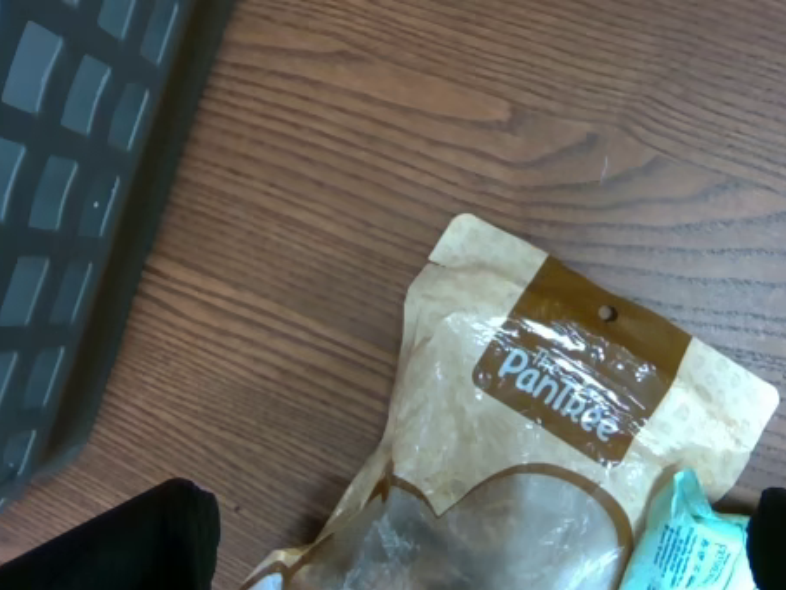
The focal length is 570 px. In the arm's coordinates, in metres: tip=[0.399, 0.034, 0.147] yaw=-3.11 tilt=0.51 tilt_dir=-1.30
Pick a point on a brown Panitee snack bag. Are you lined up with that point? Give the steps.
Brown Panitee snack bag: at (563, 399)
Spot straight below the gripper: (516, 412)
Error right in the image ≈ 0.018 m
Error up in the image ≈ 0.005 m
Image right, in the arm's axes = (cos(yaw), sin(yaw)) = (cos(-3.11), sin(-3.11)) = (-1.000, -0.032)
Image up, in the arm's axes = (-sin(yaw), cos(yaw)) = (0.032, -1.000)
Move = error right · image right + error up · image up = 0.018 · (-1.000, -0.032) + 0.005 · (0.032, -1.000) = (-0.018, -0.006) m
New position = tip + move = (0.399, 0.034) + (-0.018, -0.006) = (0.381, 0.028) m
Length of the move = √((-0.018)² + (-0.006)²) = 0.019 m
Lined up (within 0.02 m)? 0.019 < 0.02, so yes
